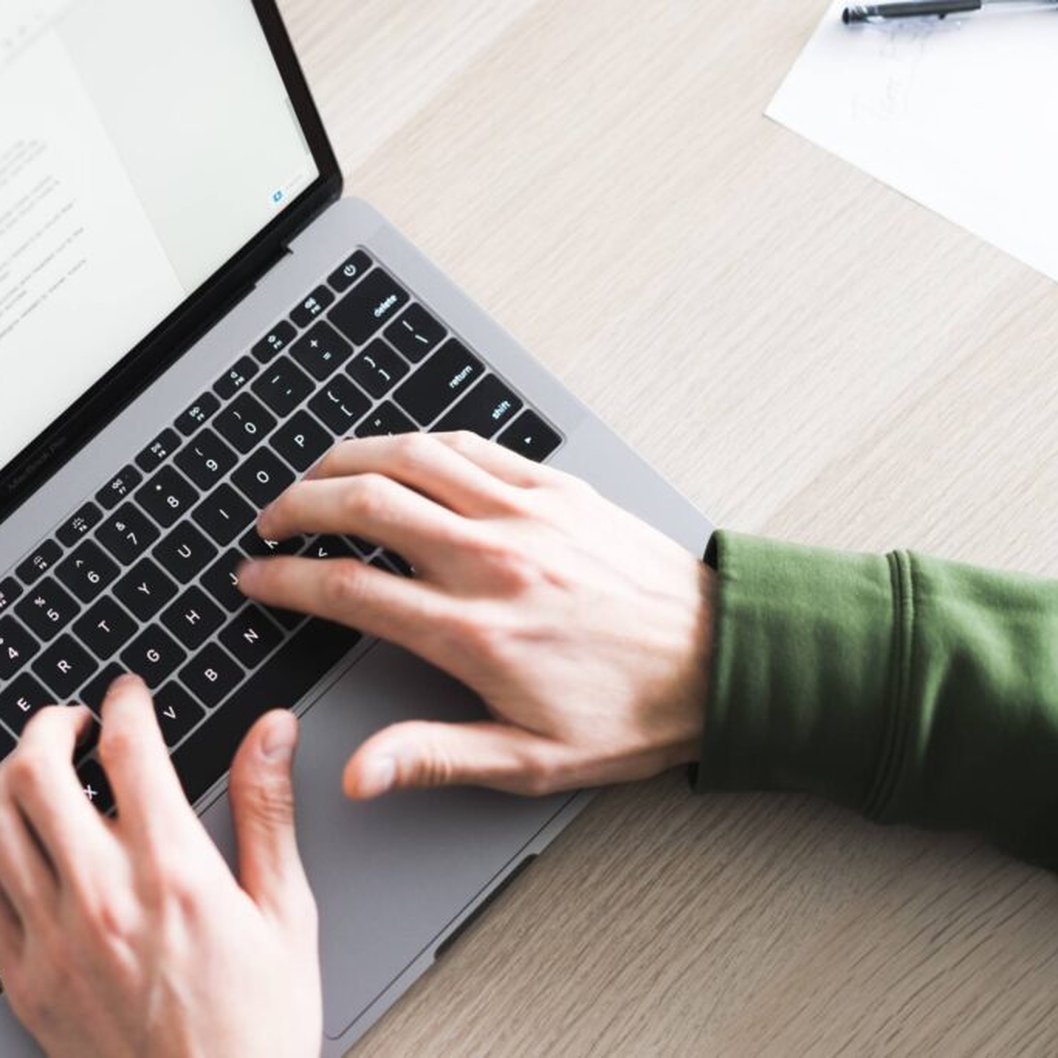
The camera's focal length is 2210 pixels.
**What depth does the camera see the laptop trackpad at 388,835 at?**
72.6 centimetres

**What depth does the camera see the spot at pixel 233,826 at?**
73.4 centimetres

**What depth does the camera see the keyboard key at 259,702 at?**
74.2 centimetres

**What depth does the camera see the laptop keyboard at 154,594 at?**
75.3 centimetres

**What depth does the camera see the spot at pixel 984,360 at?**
78.6 centimetres

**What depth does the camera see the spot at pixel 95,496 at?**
76.6 centimetres

